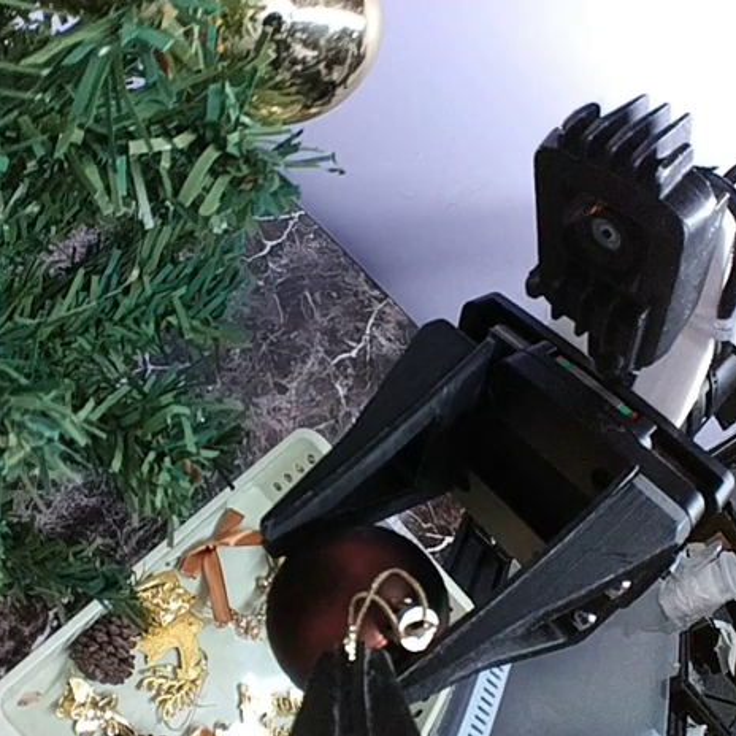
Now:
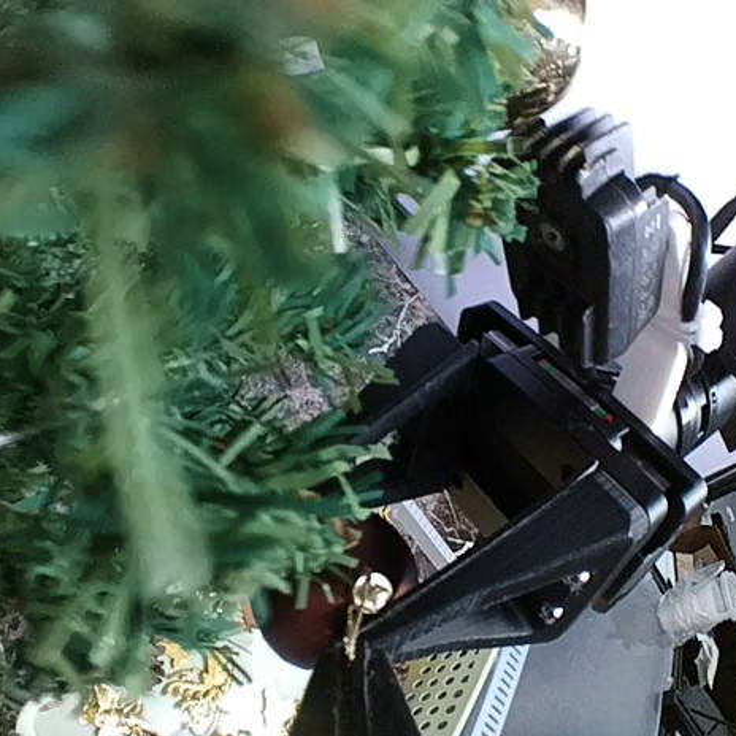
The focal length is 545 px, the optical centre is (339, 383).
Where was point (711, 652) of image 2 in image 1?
[730, 639]
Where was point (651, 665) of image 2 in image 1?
[655, 651]
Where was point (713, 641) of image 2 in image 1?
[731, 627]
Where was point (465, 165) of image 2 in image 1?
[225, 140]
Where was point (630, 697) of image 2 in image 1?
[634, 684]
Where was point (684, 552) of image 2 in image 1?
[697, 541]
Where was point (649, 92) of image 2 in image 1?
[597, 79]
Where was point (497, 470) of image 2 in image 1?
moved
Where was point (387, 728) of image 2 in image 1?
on the gripper
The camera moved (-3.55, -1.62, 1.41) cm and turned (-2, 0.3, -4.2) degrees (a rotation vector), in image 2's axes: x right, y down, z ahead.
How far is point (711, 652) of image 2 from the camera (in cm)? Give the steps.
Match in image 1: (730, 639)
Lens distortion: too large to triangulate
Depth ≈ 240.6 cm
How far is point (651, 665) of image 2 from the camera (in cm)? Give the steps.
Match in image 1: (655, 651)
Lens distortion: too large to triangulate
Depth ≈ 68.7 cm
